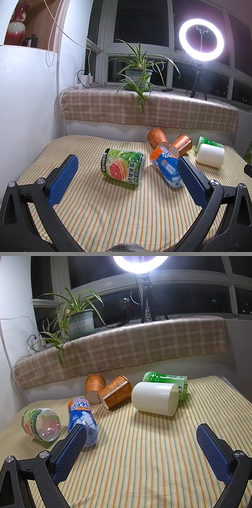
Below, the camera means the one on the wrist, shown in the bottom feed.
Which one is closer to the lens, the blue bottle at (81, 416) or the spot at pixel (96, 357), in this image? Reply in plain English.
the blue bottle at (81, 416)
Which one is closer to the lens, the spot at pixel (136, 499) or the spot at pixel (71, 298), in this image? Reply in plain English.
the spot at pixel (136, 499)
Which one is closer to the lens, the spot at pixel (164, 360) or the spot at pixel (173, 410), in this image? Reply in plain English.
the spot at pixel (173, 410)
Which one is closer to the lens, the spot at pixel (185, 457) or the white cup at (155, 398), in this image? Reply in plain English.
the spot at pixel (185, 457)
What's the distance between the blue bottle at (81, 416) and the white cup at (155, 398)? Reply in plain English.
Somewhere around 6.2 inches.
